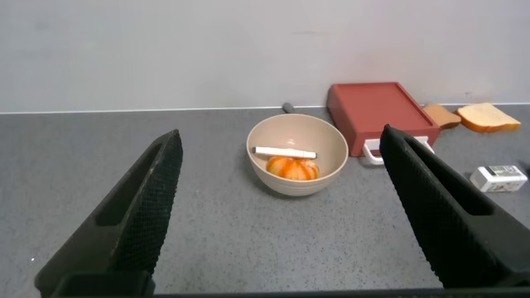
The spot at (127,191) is 38.4 cm above the table.
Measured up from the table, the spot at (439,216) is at 38.2 cm.
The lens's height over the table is 45.1 cm.
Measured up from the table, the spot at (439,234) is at 37.7 cm.
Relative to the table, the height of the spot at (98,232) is 38.7 cm.
